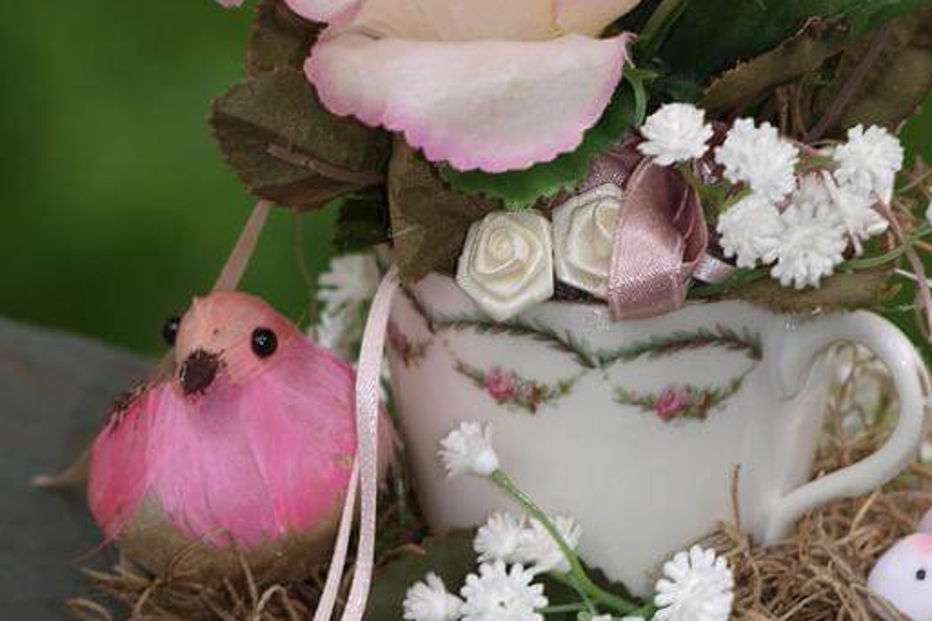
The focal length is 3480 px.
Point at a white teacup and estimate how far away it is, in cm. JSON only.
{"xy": [640, 414], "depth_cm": 51.7}
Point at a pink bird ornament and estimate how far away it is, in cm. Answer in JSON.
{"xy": [229, 447], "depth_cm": 52.5}
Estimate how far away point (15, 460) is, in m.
0.63
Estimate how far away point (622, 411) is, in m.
0.52
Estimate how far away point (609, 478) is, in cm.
52.3
